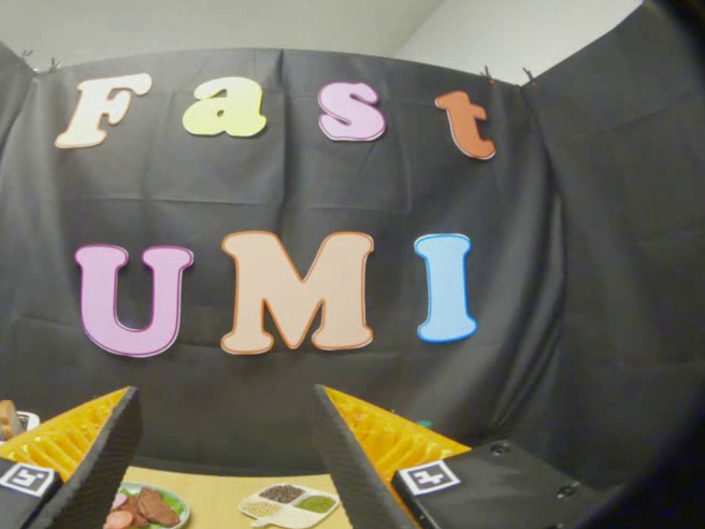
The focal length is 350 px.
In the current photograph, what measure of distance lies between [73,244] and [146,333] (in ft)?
1.132

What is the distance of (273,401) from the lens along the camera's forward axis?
29.39 inches

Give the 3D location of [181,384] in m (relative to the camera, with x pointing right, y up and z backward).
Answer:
(-0.373, -0.327, -0.700)

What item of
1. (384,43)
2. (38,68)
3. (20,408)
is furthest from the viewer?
(384,43)

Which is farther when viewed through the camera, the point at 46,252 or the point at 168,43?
the point at 168,43

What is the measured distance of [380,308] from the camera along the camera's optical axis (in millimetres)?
863

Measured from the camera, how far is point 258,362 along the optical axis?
75.9 cm

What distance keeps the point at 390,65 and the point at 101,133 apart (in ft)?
3.373

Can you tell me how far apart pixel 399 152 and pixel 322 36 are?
1.932m

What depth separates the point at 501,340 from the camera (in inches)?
33.94

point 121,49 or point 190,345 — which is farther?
point 121,49

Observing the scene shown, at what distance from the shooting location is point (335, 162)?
93.8 centimetres

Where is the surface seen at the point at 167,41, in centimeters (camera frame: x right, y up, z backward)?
(-117.2, 188.2, -179.6)

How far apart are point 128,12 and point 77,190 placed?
6.472ft

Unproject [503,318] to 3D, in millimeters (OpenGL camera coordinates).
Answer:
(416, -162, -878)

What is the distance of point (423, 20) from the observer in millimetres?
1985

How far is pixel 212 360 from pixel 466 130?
1073 millimetres

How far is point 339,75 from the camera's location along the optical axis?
3.415 feet

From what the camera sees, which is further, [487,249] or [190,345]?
[487,249]

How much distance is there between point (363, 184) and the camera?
93.6 cm

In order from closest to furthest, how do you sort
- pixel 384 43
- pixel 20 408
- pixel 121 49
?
1. pixel 20 408
2. pixel 121 49
3. pixel 384 43

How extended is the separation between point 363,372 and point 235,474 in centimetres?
41.9

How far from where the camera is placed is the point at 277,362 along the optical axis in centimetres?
77.0
